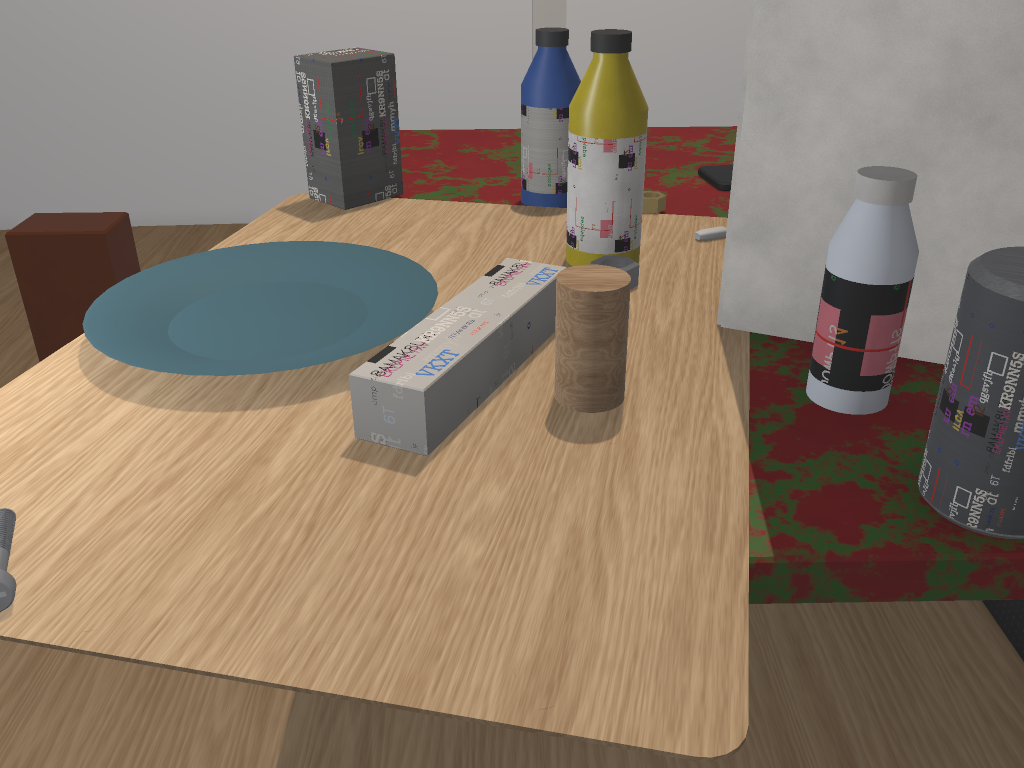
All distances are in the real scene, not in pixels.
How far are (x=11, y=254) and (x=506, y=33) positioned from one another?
1.667 meters

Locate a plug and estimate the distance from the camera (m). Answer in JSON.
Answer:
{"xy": [711, 233], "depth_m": 0.792}

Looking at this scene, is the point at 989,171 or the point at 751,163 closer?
the point at 989,171

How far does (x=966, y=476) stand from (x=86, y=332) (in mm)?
513

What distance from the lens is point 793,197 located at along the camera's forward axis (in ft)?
1.900

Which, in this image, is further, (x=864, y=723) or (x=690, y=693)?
(x=864, y=723)

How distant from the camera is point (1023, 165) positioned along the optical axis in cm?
51.8

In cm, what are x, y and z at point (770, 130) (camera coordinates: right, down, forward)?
(15.8, -15.5, 56.8)

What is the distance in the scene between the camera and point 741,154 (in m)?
0.581

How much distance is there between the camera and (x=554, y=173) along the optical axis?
2.851 feet

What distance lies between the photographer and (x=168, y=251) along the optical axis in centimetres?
283.7

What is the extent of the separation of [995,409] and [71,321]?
69.21 inches

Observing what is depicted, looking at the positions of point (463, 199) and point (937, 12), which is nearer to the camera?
point (937, 12)

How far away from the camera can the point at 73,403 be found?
0.548m

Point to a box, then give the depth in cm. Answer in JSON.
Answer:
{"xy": [350, 126], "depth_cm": 85.3}

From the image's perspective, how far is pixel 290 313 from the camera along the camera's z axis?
65.4 cm

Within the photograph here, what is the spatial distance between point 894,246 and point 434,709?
33.5 cm

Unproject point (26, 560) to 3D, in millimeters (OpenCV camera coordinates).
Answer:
(-219, 80, 419)

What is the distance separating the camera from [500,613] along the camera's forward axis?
385mm
